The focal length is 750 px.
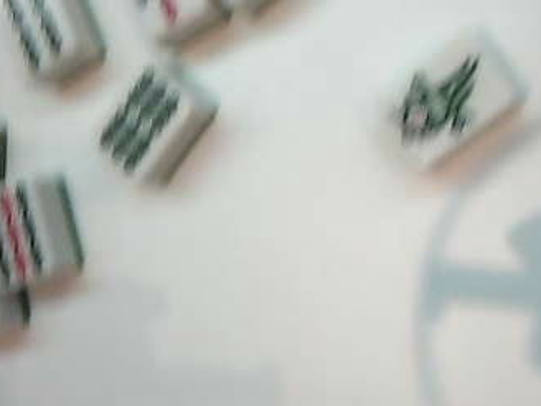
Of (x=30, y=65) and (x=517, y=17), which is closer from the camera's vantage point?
(x=517, y=17)

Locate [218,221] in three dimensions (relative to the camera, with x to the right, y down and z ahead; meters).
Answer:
(-0.023, 0.008, 0.329)

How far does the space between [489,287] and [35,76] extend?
21.6 centimetres

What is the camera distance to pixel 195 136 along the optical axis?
33.2 centimetres

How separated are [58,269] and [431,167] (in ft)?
0.564

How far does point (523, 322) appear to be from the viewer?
0.277m

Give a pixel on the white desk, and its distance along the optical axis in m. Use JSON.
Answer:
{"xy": [317, 312], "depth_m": 0.310}

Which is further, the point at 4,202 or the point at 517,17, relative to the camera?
the point at 4,202

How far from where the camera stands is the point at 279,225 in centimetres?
31.7

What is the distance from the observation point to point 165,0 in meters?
0.314

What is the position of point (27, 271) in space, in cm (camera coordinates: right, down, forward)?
(-10.8, 3.1, 34.1)

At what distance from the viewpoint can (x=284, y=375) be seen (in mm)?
316

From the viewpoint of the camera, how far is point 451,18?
0.290m

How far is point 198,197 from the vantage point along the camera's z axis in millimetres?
333

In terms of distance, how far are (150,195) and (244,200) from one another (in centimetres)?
4.7

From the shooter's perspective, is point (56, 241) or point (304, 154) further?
point (56, 241)

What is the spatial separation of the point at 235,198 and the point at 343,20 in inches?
3.47

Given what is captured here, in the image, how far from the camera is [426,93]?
271mm
